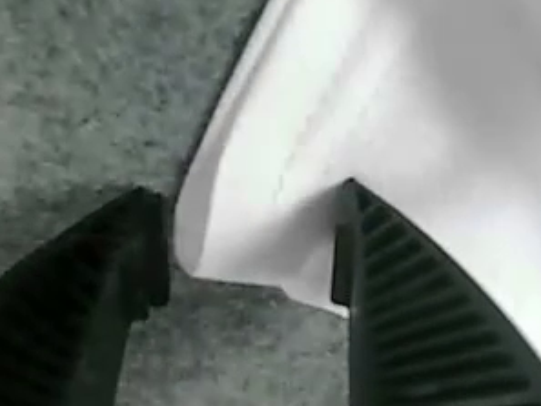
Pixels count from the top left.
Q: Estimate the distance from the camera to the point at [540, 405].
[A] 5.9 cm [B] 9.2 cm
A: B
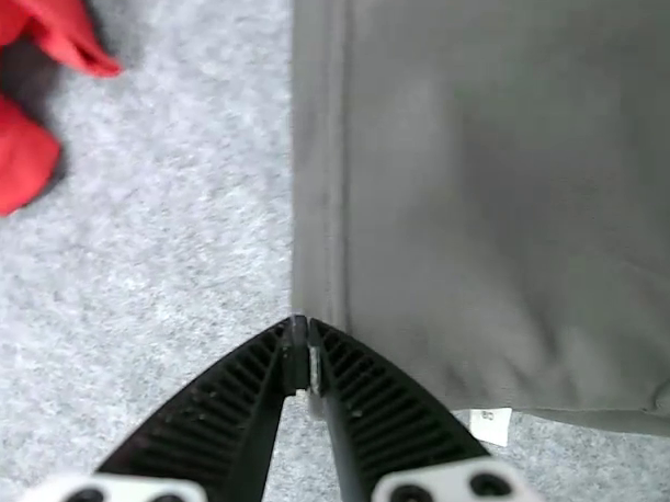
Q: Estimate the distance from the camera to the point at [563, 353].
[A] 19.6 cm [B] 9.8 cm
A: A
